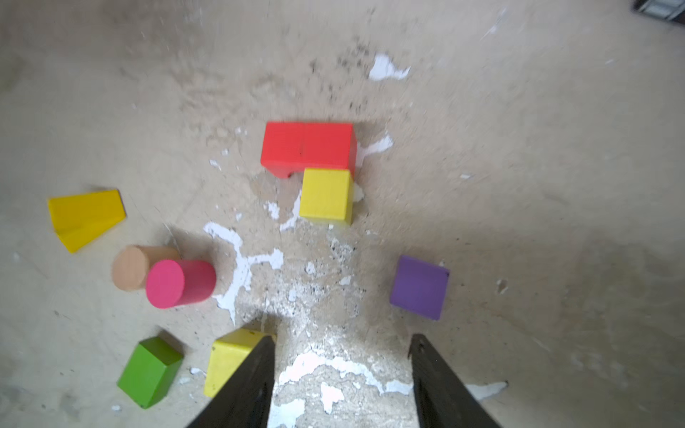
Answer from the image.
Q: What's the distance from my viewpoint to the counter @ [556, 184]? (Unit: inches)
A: 6.2 in
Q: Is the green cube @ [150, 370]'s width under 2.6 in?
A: yes
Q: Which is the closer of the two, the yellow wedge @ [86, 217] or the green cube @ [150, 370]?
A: the green cube
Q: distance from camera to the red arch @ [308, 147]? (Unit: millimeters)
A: 158 mm
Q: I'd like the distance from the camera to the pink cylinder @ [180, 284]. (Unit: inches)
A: 6.1 in
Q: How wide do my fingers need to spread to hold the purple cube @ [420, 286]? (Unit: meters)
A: 0.031 m
